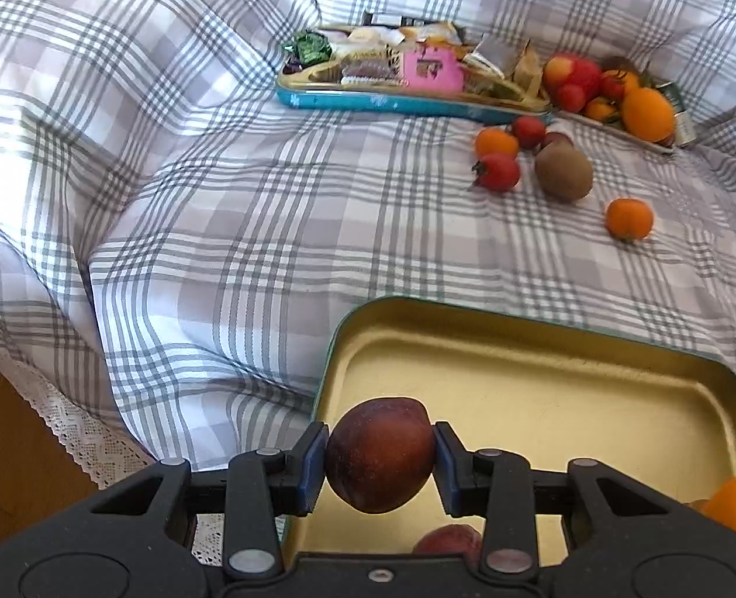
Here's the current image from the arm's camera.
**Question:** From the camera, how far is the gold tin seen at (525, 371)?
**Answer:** The gold tin seen at (525, 371) sits about 0.267m away.

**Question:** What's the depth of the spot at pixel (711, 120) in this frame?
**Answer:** Estimated at 0.469m.

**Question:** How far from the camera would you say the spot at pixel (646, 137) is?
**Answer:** About 0.425m from the camera.

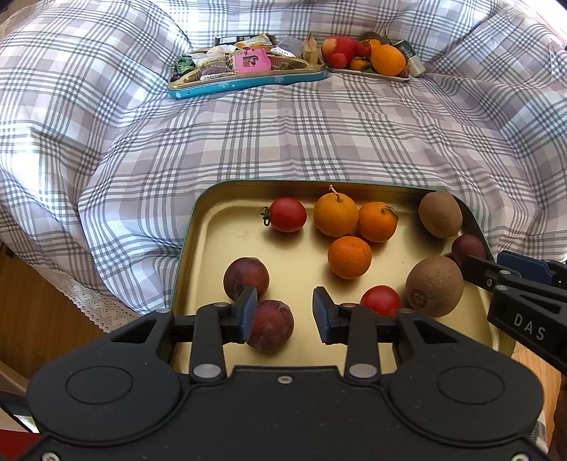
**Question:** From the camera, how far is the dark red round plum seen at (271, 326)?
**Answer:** The dark red round plum seen at (271, 326) sits about 0.190m away.

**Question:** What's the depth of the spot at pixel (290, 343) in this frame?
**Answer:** Estimated at 0.215m.

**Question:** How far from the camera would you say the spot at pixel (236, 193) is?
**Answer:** About 0.278m from the camera.

